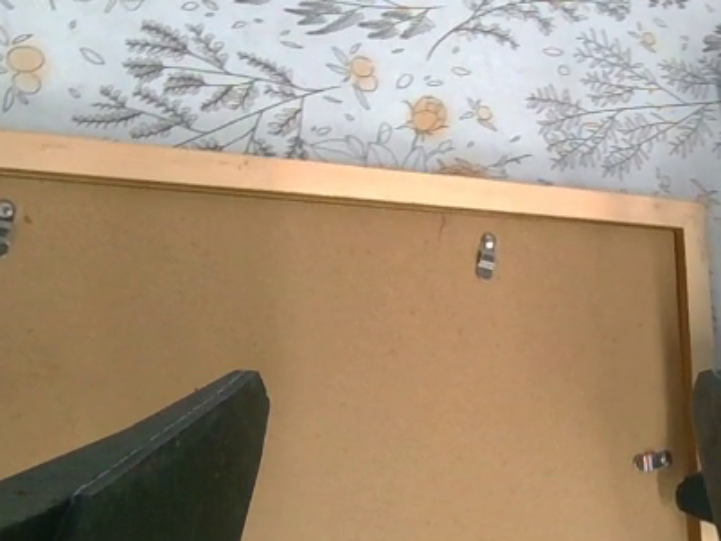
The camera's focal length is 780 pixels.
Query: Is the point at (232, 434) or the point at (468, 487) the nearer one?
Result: the point at (232, 434)
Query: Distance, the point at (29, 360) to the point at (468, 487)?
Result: roughly 18.7 cm
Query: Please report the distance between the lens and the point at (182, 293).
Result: roughly 33.4 cm
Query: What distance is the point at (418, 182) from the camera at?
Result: roughly 35.3 cm
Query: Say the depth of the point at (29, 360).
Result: roughly 31.7 cm
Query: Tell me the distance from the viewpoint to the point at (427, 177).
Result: roughly 35.4 cm
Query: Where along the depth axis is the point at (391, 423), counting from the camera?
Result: roughly 34.5 cm
